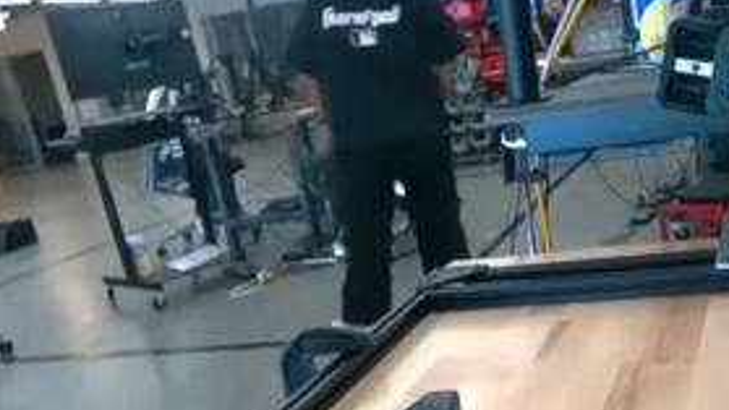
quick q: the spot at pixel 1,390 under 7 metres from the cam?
Yes
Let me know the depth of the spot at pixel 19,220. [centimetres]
469.0 centimetres, roughly.
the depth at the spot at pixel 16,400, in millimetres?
Looks like 2953 millimetres.
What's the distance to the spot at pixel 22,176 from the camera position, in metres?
Somewhere near 4.935 metres.
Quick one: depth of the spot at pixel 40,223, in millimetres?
4983 millimetres, roughly.
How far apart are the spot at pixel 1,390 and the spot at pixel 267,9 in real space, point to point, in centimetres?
Best guess: 202.9 centimetres.
